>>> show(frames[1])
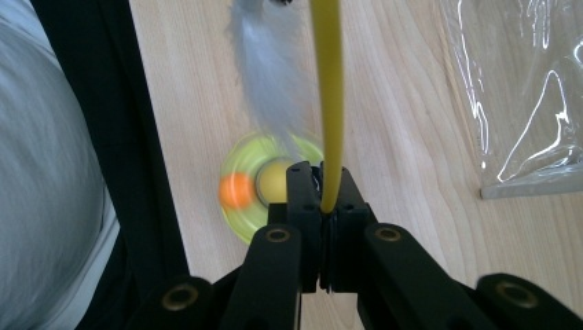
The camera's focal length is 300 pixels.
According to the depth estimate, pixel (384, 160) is 0.263 m from the camera.
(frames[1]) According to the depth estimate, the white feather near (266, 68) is 0.255 m from the camera.
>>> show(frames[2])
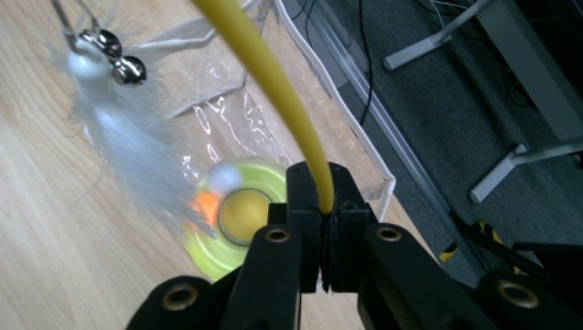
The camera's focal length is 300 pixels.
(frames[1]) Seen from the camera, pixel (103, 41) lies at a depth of 0.276 m.
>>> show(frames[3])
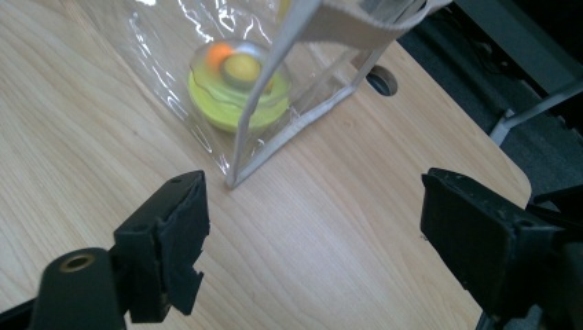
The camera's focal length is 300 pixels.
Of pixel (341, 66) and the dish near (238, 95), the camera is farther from pixel (341, 66).
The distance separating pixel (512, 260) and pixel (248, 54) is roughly 0.237 m.
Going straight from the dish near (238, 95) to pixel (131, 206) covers 0.119 m.
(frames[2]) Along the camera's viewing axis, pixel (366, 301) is 0.074 m out.
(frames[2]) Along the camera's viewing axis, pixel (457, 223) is 1.409 m out.
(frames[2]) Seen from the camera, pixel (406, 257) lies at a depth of 0.065 m.
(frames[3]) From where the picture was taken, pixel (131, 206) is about 0.228 m away.
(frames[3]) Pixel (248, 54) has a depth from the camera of 0.253 m.
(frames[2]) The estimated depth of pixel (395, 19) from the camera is 1.576 m.
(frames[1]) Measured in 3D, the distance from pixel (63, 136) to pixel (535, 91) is 0.429 m.
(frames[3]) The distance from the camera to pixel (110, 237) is 0.215 m.
